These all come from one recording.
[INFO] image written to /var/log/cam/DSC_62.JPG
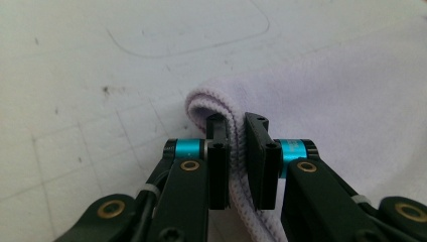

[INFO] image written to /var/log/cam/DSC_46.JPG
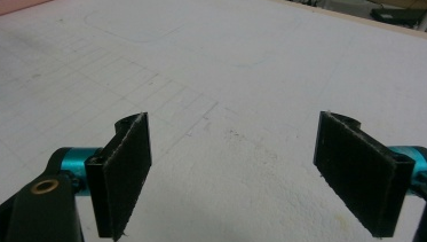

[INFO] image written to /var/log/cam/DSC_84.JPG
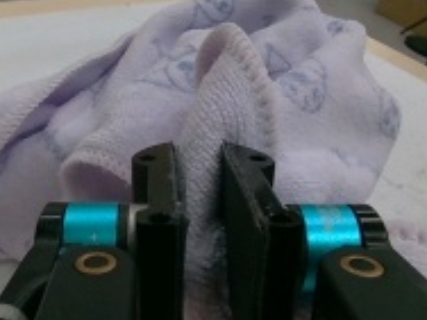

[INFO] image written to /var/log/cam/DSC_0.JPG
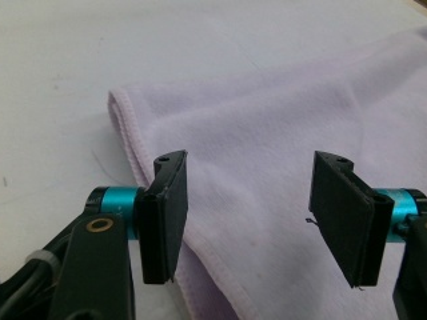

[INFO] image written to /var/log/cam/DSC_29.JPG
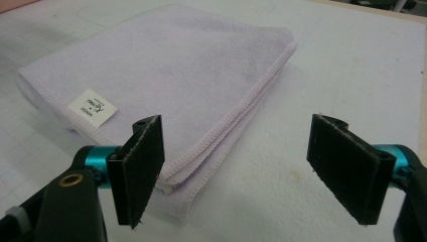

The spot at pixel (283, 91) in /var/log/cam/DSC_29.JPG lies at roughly 21.4 centimeters from the camera.
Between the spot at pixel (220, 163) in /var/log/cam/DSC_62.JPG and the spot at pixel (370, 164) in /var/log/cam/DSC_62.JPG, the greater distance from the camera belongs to the spot at pixel (370, 164) in /var/log/cam/DSC_62.JPG.
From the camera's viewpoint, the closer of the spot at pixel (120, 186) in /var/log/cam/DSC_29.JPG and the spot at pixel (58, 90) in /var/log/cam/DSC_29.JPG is the spot at pixel (120, 186) in /var/log/cam/DSC_29.JPG.
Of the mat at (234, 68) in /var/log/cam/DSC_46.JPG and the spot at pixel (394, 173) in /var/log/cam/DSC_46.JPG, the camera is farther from the mat at (234, 68) in /var/log/cam/DSC_46.JPG.
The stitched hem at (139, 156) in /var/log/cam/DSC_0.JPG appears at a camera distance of 13.7 centimeters.
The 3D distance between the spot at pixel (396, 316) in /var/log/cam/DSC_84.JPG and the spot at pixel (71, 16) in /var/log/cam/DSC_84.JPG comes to 39.7 centimeters.
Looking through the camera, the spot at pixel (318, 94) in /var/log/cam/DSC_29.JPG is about 21.0 centimeters away.
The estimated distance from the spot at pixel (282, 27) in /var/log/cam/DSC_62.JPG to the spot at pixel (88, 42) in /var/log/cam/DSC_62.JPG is 16.9 centimeters.
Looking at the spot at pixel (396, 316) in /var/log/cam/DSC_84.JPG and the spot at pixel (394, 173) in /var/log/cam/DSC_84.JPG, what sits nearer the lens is the spot at pixel (396, 316) in /var/log/cam/DSC_84.JPG.
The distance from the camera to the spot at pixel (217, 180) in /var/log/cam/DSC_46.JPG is 17.6 centimeters.
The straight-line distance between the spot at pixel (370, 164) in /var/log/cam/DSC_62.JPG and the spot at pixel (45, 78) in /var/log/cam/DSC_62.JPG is 21.1 centimeters.
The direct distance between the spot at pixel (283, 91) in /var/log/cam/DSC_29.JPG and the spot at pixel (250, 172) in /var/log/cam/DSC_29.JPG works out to 9.5 centimeters.
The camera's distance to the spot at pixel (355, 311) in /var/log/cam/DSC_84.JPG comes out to 6.3 centimeters.
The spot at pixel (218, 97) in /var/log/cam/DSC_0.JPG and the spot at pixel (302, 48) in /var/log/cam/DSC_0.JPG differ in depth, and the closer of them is the spot at pixel (218, 97) in /var/log/cam/DSC_0.JPG.
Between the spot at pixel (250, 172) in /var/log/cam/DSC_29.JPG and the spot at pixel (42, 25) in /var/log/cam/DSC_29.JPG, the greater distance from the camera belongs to the spot at pixel (42, 25) in /var/log/cam/DSC_29.JPG.
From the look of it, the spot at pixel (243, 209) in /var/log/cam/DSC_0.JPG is 15.3 centimeters from the camera.
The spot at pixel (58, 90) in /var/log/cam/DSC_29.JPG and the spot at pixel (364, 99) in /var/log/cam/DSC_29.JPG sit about 26.3 centimeters from each other.
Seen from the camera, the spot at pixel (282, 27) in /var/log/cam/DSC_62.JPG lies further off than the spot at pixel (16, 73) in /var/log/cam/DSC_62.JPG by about 9.0 centimeters.
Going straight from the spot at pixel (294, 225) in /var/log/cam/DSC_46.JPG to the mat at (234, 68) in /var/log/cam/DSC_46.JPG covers 17.3 centimeters.
